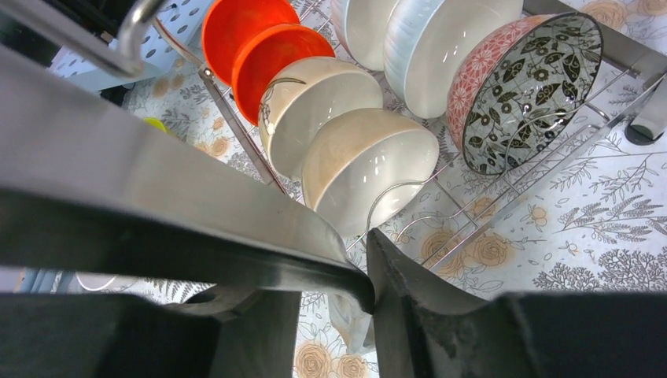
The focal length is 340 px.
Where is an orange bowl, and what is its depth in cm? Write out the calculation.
Pixel: (288, 42)
Endpoints: (234, 98), (312, 29)
Size in the image = sqrt((312 - 234)^2 + (98 - 29)^2) = 104 px
True size: about 9.6 cm
Distance from the camera = focal length * true size / size in the image = 340 * 9.6 / 104 = 31.4 cm
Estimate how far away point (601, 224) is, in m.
0.273
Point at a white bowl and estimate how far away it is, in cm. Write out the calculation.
Pixel: (322, 87)
Endpoints: (264, 147), (357, 66)
Size in the image = sqrt((357 - 264)^2 + (147 - 66)^2) = 123 px
True size: about 9.3 cm
Distance from the camera = focal length * true size / size in the image = 340 * 9.3 / 123 = 25.7 cm
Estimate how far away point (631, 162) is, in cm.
27.5
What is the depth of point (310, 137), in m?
0.266
